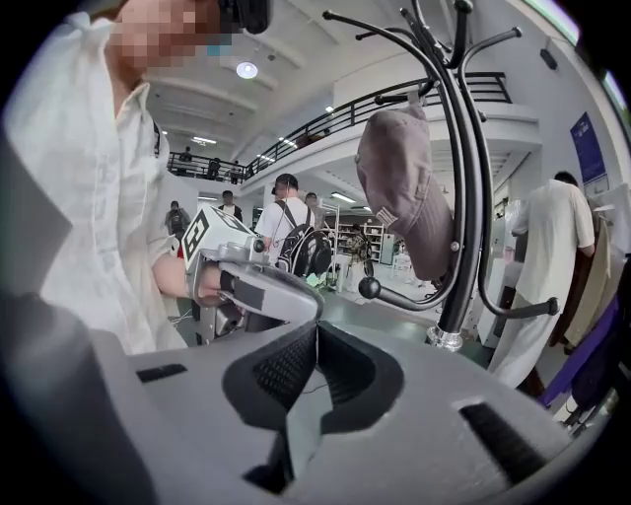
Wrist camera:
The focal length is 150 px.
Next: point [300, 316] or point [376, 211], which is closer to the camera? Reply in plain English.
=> Point [300, 316], by the look of it.
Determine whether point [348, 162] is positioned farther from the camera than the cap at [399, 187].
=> Yes.
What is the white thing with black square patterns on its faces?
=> A marker cube
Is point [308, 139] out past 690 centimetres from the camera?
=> No.
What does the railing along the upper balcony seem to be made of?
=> It seems to be made of dark metal.
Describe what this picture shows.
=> A wide-angle view from a gripper shows a cap hanging on a dark coat rack beside a person in a white shirt, with other people in a large indoor hall behind.
